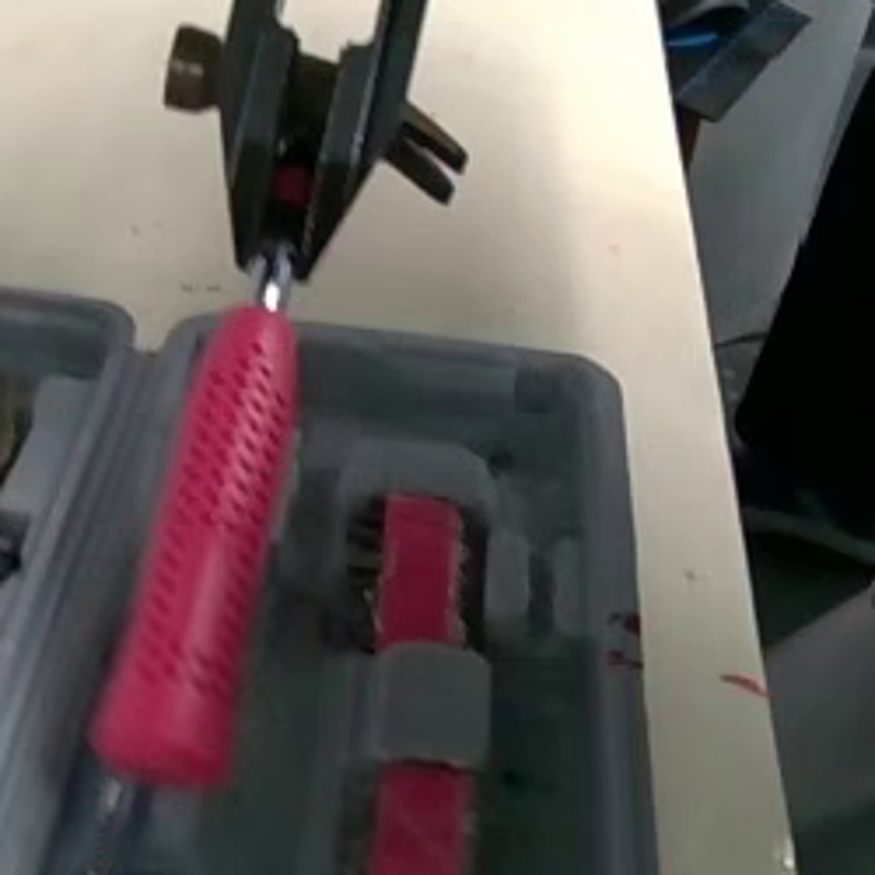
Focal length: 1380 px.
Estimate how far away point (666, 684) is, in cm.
29.9
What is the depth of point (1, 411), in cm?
33.2
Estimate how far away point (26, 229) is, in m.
0.421
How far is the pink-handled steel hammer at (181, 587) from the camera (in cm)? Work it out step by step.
Physical span ~ 2.3 cm
Endpoints: (138, 576), (256, 607)
Apparent span = sqrt((256 - 138)**2 + (607 - 576)**2) = 122 px
Distance from the camera = focal length * physical span / apparent span = 1380 * 2.3 / 122 = 26.0 cm
